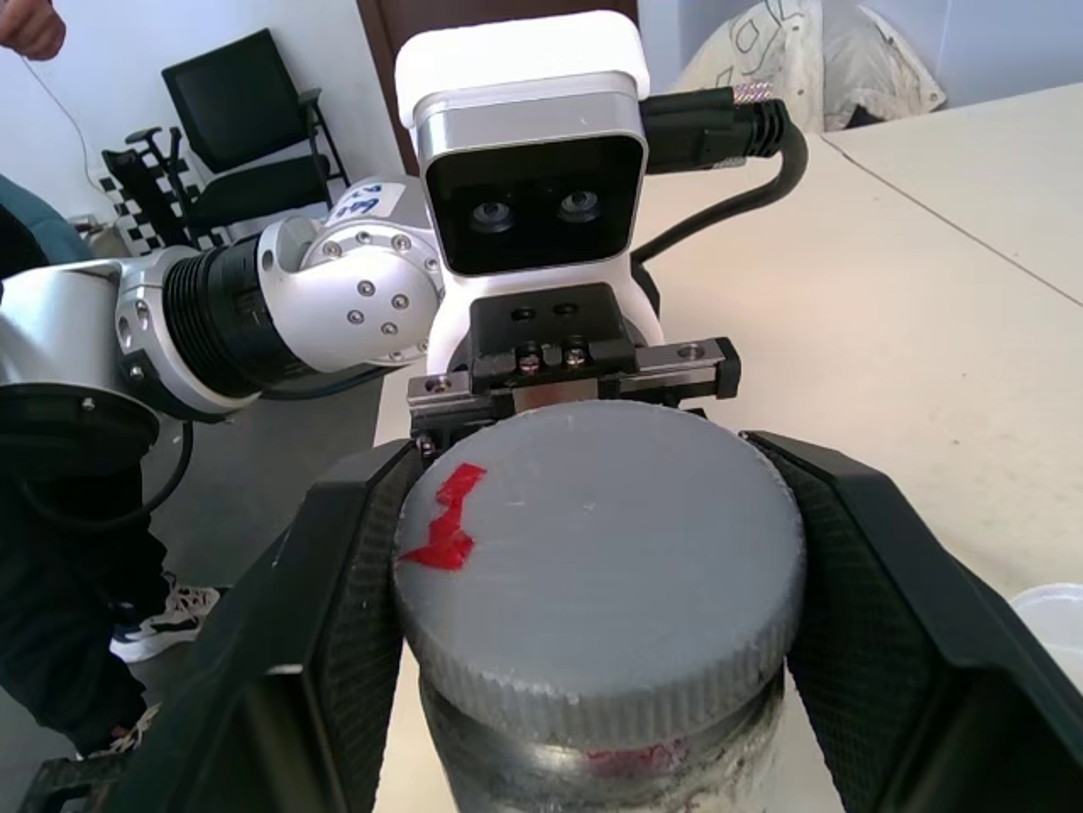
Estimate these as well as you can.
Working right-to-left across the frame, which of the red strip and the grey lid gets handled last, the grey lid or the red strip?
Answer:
the red strip
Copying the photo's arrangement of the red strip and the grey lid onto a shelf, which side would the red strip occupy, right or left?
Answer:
left
